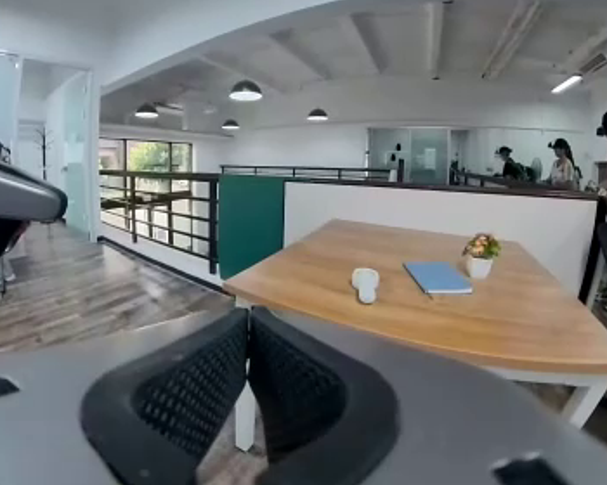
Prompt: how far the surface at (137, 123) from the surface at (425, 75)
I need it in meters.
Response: roughly 7.61m

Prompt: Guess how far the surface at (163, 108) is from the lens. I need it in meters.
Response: Looks like 5.30m.

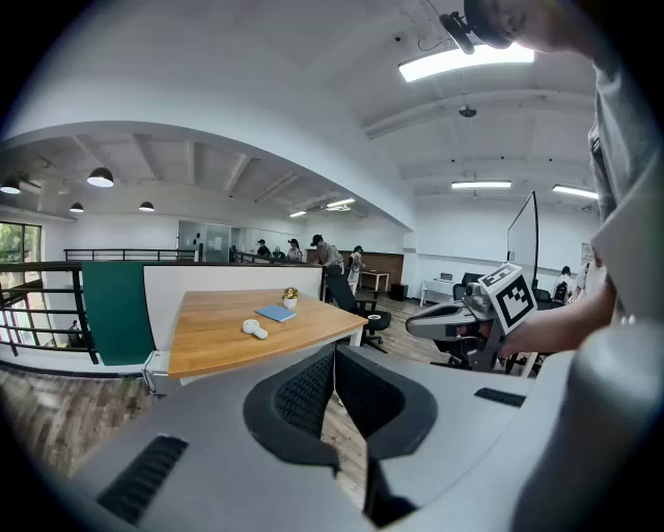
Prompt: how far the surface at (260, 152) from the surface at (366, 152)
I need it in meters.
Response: roughly 1.99m

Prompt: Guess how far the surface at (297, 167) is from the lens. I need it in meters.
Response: Looks like 1.70m.

